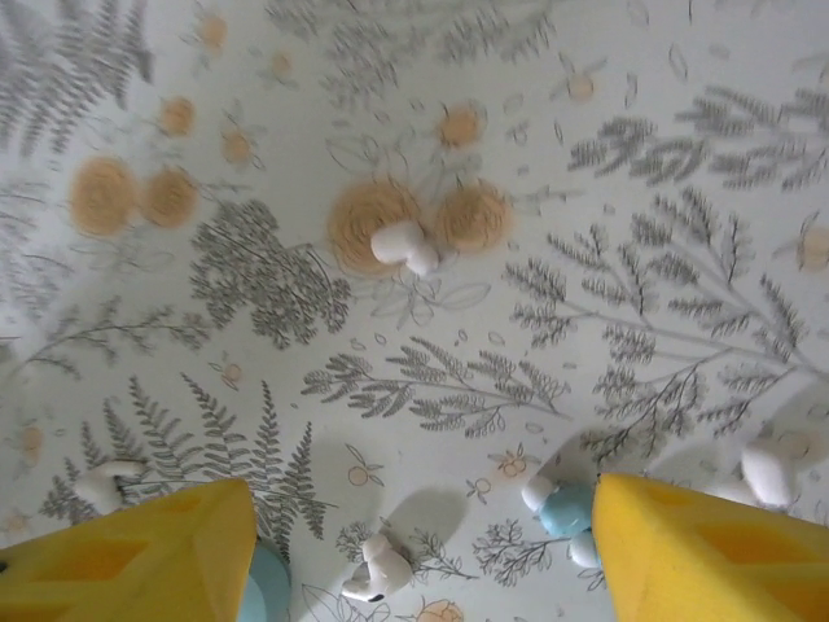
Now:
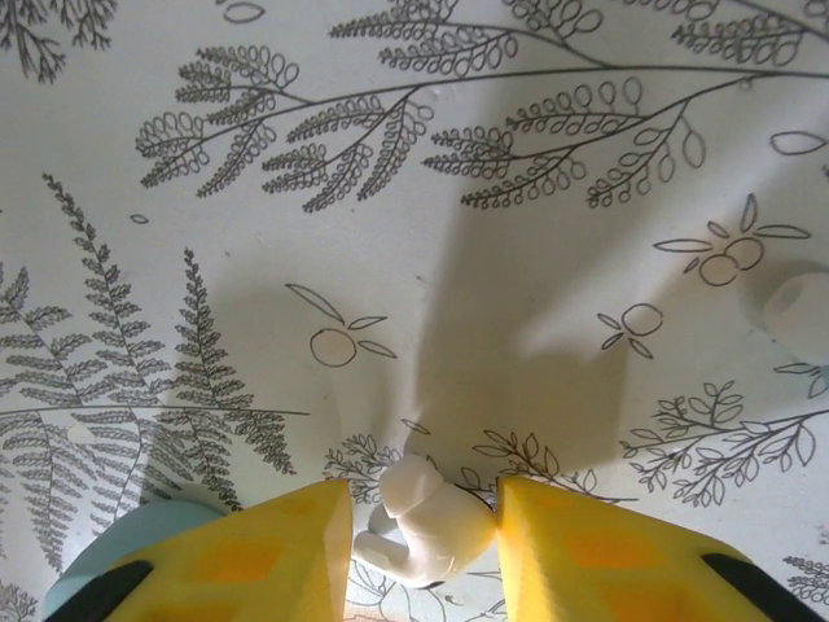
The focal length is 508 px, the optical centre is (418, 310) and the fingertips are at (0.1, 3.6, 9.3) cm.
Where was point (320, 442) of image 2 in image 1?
[339, 523]
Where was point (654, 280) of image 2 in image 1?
[487, 469]
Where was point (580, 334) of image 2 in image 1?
[459, 488]
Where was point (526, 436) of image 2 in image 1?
[432, 534]
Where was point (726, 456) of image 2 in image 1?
[516, 559]
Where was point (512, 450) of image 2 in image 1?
[425, 541]
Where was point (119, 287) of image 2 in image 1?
[274, 431]
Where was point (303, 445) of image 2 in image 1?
[331, 523]
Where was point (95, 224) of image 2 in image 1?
[275, 404]
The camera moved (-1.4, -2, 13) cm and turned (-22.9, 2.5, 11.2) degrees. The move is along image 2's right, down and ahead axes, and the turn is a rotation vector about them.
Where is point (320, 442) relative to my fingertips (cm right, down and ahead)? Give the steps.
In image 1: (339, 523)
Lens distortion: small
Without the rotation = (339, 523) rotated by (22.9, -2.5, -11.2) degrees = (344, 323)
Disparity in y = 323 - 442 = -119 px
Pixels from centre = 323 - 310 = 13 px
Depth = (focal length * move down - pixels from centre * move ahead) / disparity = (508 * (-2) - 13 * 13) / (-119) = (-1016 - 169) / (-119) = -1185 / (-119) = 10.0 cm
Right of the camera = (x - centre x) * depth / focal length = (320 - 418) * 10.0 / 508 = -1.9 cm
Down from the camera = (y - centre y) * depth / focal length = (442 - 310) * 10.0 / 508 = 2.6 cm
From the fingertips = (right, down, depth) - fingertips = (-1.9, 2.6, 10.0) - (0.1, 3.6, 9.3) = (-2.0, -1.0, 0.7) cm
If I closed now, would that point be between the fingertips? maybe
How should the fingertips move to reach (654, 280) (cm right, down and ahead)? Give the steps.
In image 1: (487, 469)
Lens distortion: small
Without the rotation = (487, 469) rotated by (22.9, -2.5, -11.2) degrees = (471, 248)
Disparity in x = 471 - 654 = -183 px
Pixels from centre = 471 - 418 = 53 px
Depth = (focal length * move right - pixels from centre * move ahead) / disparity = (508 * (-1.4) - 53 * 13) / (-183) = (-711.2 - 689) / (-183) = -1400.2 / (-183) = 7.7 cm
Right of the camera = (x - centre x) * depth / focal length = (654 - 418) * 7.7 / 508 = 3.6 cm
Down from the camera = (y - centre y) * depth / focal length = (280 - 310) * 7.7 / 508 = -0.5 cm
From the fingertips = (right, down, depth) - fingertips = (3.6, -0.5, 7.7) - (0.1, 3.6, 9.3) = (3.5, -4.1, -1.6) cm
If I closed now, would that point be between the fingertips? no
